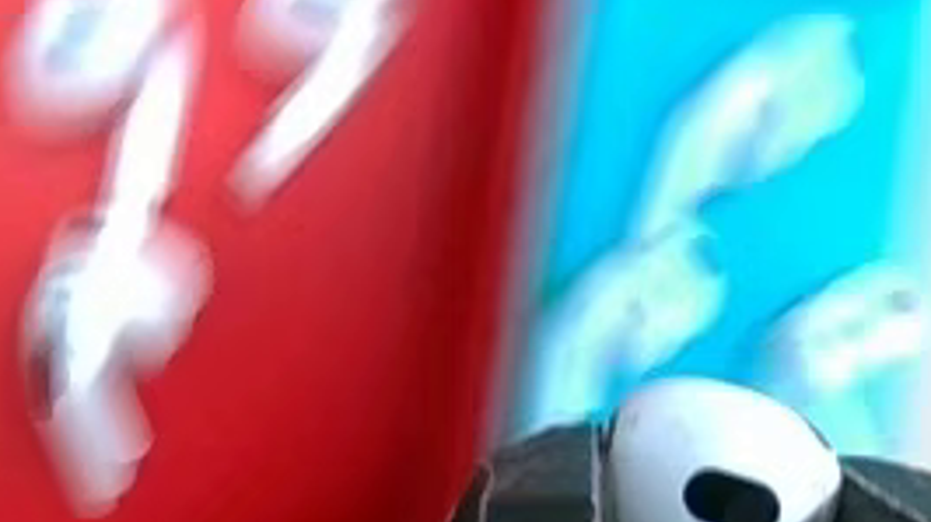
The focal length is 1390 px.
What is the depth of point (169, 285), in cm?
17.7
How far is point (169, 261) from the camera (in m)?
0.178
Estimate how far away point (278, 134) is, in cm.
17.7
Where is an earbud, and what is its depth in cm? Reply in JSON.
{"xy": [327, 5], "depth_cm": 17.7}
